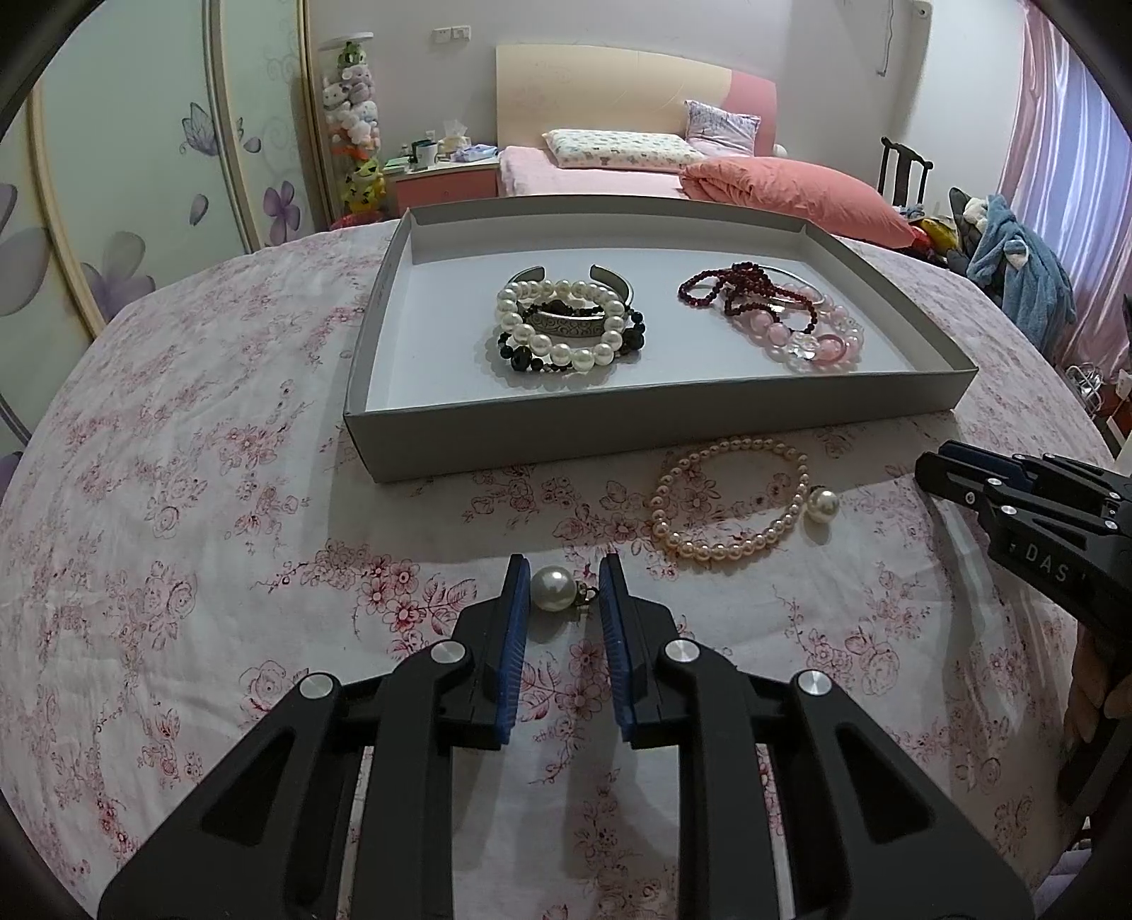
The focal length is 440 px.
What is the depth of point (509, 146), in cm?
164.3
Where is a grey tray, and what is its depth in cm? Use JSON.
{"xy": [637, 425], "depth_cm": 14.7}
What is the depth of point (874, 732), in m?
0.049
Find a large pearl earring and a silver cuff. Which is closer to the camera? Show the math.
Large pearl earring: at (554, 589), depth ≈ 11.6 cm
Silver cuff: at (567, 326), depth ≈ 19.8 cm
Comparison: 11.6 < 19.8
Answer: large pearl earring
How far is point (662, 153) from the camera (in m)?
1.427
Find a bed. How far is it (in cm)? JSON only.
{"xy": [637, 170], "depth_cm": 147.1}
